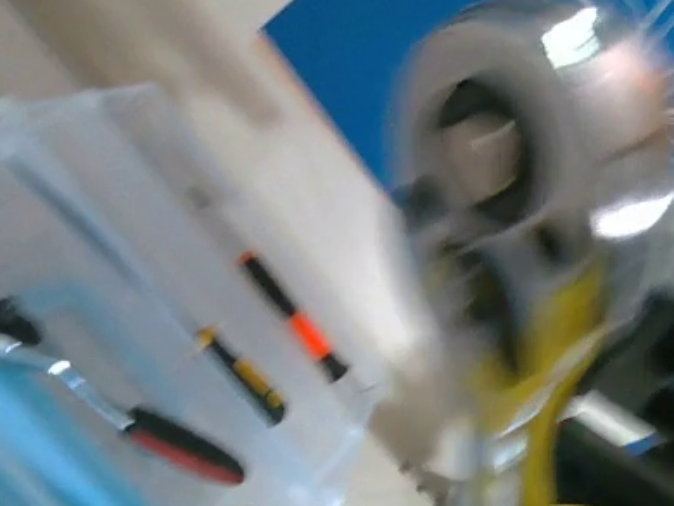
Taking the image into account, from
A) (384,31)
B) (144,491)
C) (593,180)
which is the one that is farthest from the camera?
(384,31)

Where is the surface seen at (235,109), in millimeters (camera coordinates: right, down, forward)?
(-93, -133, 651)

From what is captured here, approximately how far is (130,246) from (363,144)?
1.106 ft

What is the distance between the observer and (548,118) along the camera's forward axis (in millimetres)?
61

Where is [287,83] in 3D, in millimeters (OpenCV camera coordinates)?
(-44, -153, 632)

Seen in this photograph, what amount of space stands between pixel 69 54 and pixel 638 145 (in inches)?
27.11

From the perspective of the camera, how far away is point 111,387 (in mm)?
317

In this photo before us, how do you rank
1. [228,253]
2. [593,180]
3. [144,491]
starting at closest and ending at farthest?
[593,180]
[144,491]
[228,253]

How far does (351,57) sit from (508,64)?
57.0cm

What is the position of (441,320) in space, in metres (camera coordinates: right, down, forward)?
(0.011, 0.007, 0.072)

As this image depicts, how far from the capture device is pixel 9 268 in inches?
12.18

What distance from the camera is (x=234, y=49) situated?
0.632 m

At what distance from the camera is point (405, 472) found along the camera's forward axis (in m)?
0.650

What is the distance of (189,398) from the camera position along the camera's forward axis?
0.333m

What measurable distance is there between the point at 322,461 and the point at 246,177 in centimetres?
37.3

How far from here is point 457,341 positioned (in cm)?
7.2

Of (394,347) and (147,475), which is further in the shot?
(394,347)

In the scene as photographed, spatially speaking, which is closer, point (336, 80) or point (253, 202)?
point (336, 80)

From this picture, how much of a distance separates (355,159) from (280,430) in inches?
13.56

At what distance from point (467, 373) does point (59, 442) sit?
0.276 m

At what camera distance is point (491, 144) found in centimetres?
6.5

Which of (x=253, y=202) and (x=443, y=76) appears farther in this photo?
(x=253, y=202)

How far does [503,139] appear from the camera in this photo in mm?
64
